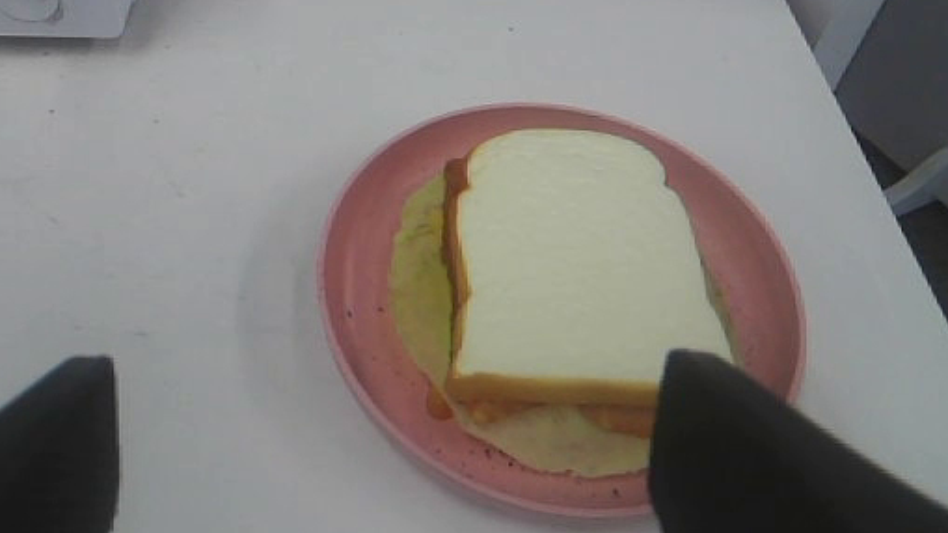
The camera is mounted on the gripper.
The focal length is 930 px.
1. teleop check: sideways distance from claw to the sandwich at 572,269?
right: 0.080 meters
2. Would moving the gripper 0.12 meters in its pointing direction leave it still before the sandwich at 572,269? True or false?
true
